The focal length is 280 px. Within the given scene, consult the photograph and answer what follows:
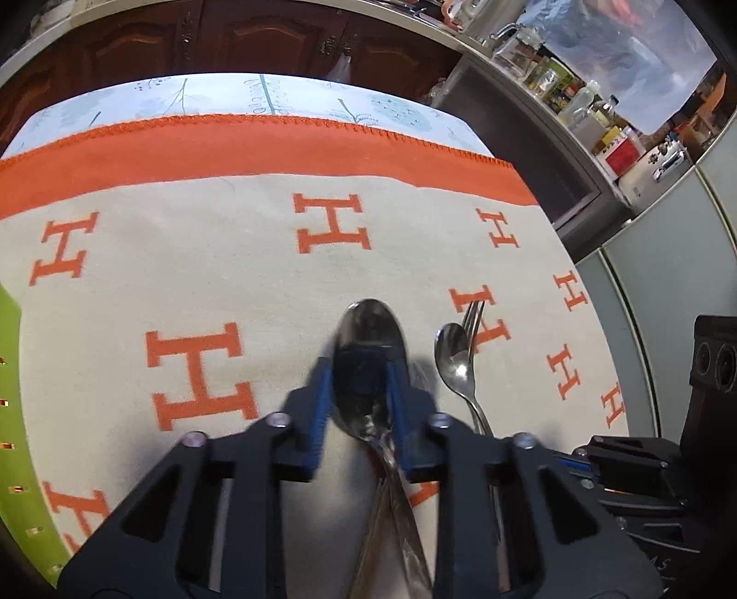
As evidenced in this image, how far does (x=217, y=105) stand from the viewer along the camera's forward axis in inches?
7.47

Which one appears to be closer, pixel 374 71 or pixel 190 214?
pixel 190 214

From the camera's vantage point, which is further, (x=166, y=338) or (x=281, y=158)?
(x=281, y=158)

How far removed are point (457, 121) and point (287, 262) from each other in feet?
1.309

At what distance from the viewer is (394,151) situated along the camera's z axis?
9.07 inches

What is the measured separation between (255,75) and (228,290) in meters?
0.276

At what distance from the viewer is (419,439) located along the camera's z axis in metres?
0.075

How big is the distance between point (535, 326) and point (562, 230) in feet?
1.585

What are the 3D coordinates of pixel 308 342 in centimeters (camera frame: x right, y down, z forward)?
(-2.4, 2.4, 12.6)

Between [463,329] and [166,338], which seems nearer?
[166,338]

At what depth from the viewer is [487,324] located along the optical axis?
0.574 feet

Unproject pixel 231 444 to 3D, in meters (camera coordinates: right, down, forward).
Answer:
(-0.039, 0.046, 0.069)

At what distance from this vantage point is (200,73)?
449 mm

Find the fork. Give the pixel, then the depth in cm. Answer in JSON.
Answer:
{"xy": [473, 318], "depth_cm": 17.1}

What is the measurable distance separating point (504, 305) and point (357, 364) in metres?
0.137

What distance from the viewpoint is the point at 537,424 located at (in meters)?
0.153

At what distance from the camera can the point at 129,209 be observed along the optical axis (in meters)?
0.115

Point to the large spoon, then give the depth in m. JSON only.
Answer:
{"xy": [371, 341], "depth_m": 0.116}

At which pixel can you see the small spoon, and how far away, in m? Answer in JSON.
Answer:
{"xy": [454, 355], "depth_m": 0.149}

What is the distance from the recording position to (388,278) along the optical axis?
0.524 feet
